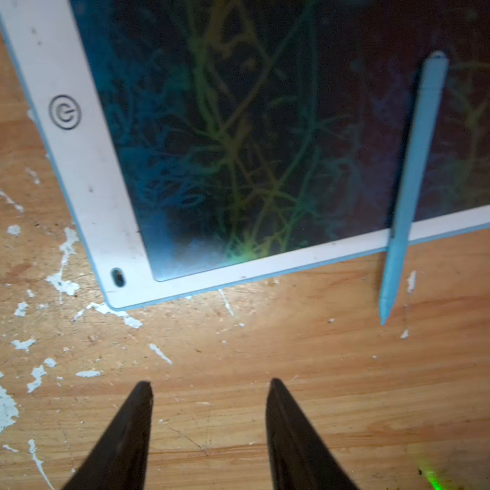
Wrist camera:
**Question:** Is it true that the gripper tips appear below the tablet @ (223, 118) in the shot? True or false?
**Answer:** True.

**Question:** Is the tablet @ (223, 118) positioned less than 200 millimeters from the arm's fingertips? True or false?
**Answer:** True.

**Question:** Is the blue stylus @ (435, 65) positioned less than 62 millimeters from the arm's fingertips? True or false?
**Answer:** False.

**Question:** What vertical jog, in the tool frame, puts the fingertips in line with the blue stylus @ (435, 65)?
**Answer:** Up 98 millimeters.

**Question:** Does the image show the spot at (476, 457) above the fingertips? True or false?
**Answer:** False.

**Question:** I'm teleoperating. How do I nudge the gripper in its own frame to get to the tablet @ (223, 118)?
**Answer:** Right 4 millimeters, up 79 millimeters, forward 68 millimeters.

